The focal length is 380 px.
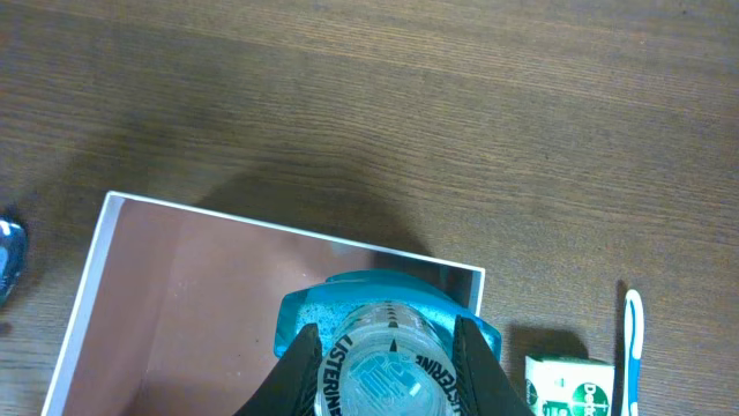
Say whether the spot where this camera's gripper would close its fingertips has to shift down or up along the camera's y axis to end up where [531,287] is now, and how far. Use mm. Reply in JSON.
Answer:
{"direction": "down", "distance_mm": 27}

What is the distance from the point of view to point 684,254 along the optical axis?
0.297 metres

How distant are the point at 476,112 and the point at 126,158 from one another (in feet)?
0.893

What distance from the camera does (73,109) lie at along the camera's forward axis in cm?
28.1

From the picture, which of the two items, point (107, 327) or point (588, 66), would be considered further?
point (588, 66)

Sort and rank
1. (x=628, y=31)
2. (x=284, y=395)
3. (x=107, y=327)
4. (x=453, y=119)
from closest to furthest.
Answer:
(x=284, y=395) → (x=107, y=327) → (x=453, y=119) → (x=628, y=31)

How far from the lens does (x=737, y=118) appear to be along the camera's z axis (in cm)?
31.6

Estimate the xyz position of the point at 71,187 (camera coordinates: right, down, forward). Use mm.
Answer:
(-218, -14, 274)

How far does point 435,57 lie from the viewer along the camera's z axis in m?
0.304

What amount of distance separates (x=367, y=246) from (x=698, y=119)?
0.301 m

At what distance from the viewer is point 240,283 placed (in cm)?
27.2

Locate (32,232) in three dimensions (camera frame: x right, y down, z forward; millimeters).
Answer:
(-241, 19, 269)

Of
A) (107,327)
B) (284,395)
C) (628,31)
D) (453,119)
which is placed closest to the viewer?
(284,395)

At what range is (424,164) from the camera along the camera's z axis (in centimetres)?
29.2

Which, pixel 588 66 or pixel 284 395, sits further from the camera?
pixel 588 66

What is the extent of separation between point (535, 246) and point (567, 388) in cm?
10.0

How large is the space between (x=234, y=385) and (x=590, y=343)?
26.5 centimetres

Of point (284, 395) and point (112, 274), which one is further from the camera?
point (112, 274)

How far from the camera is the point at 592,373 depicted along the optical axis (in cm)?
25.3

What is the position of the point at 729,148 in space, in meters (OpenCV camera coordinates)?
(0.305, -0.049, 0.312)

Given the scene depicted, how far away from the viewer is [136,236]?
26.8cm

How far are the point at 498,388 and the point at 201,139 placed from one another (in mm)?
279

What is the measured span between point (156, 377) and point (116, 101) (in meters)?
0.207

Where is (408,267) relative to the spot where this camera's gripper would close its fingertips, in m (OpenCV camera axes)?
(0.031, 0.010, 0.182)

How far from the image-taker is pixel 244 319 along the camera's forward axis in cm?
27.0

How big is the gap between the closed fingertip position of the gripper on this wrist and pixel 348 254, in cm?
18.3

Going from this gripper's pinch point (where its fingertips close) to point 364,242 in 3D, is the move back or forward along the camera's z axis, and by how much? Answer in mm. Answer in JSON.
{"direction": "forward", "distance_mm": 186}
